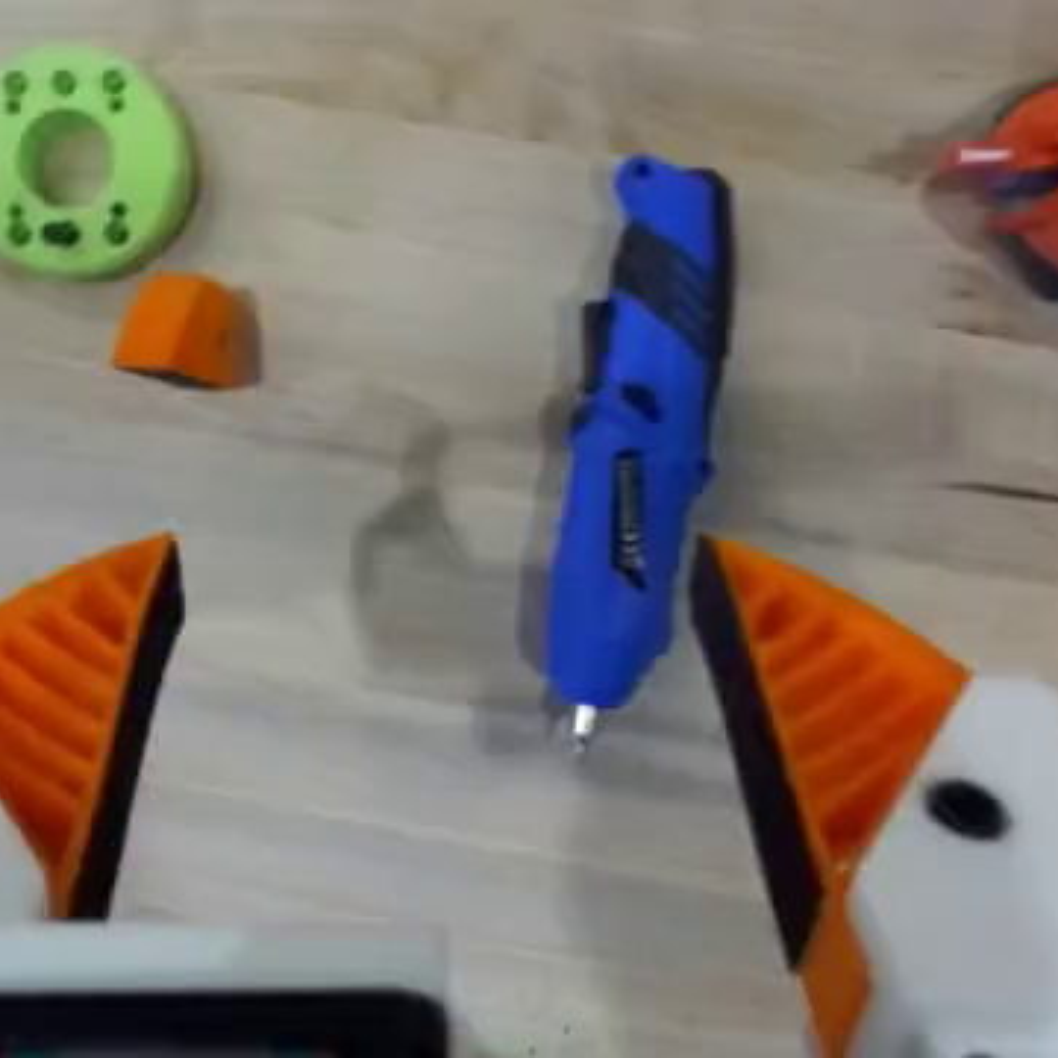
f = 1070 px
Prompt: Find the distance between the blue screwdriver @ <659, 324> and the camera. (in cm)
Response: 38.5

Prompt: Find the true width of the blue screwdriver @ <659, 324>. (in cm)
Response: 5.0

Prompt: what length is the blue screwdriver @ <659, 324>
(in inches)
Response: 7.8

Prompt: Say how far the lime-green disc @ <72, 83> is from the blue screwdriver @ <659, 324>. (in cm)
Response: 24.3

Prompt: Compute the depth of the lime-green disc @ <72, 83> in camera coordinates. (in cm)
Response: 41.4

